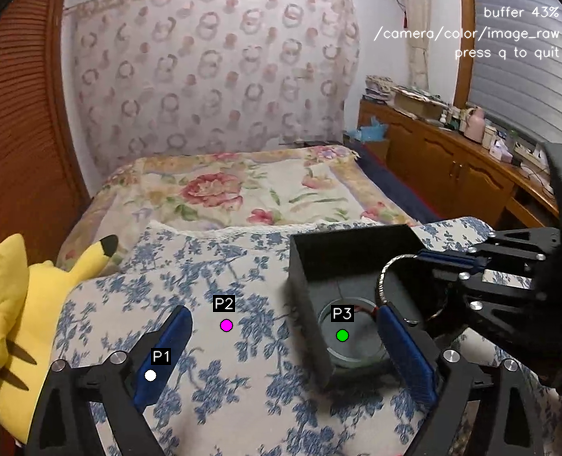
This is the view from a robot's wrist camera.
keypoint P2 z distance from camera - 0.202 m
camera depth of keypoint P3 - 0.195 m
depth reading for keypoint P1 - 0.064 m
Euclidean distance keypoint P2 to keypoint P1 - 0.143 m
